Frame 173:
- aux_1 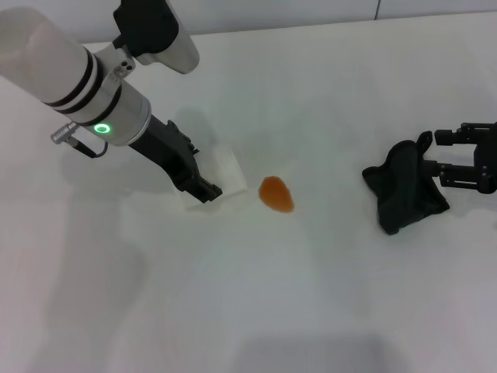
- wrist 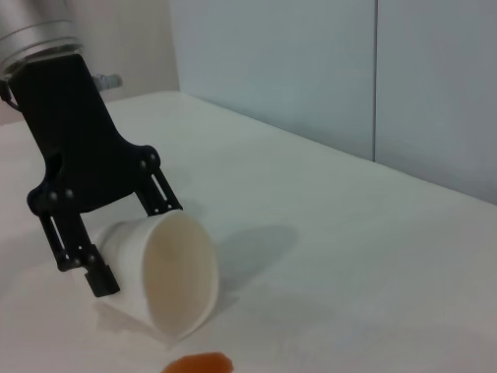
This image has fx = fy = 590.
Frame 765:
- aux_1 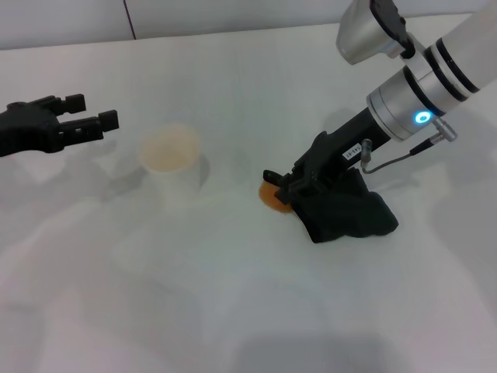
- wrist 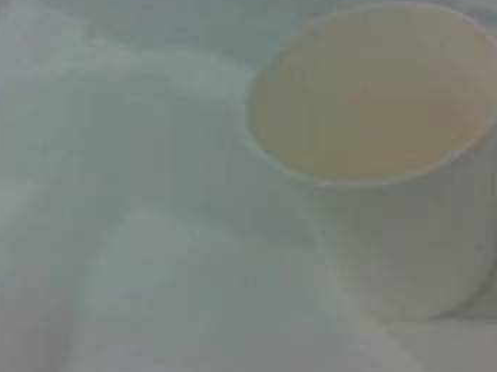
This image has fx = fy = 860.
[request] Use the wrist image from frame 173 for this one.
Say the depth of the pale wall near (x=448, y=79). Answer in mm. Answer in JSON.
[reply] {"answer_mm": 520}
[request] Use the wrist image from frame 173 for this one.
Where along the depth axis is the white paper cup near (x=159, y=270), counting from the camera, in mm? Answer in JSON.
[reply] {"answer_mm": 377}
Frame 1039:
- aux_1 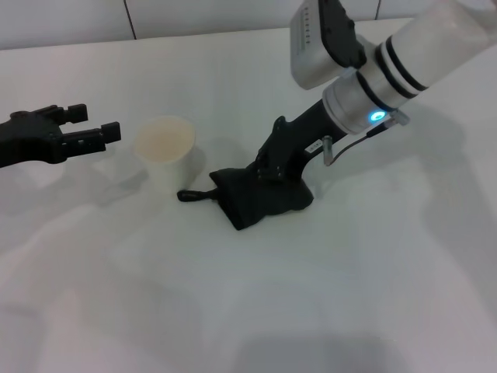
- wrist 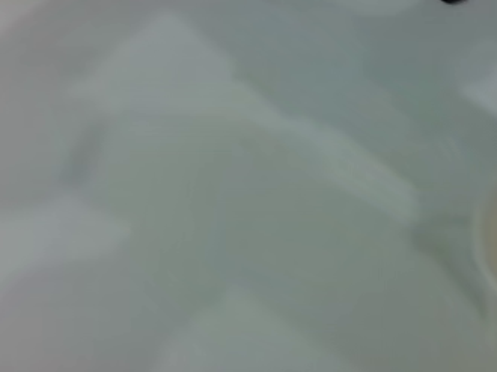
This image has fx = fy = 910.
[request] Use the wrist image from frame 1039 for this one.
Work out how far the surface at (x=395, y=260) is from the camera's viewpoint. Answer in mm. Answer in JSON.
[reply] {"answer_mm": 320}
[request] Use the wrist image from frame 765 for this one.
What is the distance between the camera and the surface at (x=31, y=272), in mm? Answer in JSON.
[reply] {"answer_mm": 347}
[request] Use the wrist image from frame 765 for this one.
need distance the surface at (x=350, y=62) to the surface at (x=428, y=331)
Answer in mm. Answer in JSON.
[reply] {"answer_mm": 90}
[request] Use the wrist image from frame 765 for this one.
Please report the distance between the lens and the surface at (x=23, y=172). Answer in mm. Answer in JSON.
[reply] {"answer_mm": 387}
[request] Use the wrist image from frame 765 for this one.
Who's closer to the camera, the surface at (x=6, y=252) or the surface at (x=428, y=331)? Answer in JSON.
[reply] {"answer": "surface at (x=428, y=331)"}
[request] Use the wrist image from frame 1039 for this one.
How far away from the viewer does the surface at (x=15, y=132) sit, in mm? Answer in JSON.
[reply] {"answer_mm": 403}
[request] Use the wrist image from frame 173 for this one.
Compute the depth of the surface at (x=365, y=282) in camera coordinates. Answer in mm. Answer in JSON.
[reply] {"answer_mm": 427}
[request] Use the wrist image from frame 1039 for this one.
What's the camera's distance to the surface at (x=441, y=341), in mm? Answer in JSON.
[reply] {"answer_mm": 291}
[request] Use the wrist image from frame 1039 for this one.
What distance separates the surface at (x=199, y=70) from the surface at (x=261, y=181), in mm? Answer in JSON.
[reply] {"answer_mm": 83}
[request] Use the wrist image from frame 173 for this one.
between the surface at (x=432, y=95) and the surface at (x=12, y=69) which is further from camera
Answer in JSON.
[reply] {"answer": "surface at (x=432, y=95)"}
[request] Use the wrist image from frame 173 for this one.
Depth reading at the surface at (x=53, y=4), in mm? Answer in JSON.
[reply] {"answer_mm": 341}
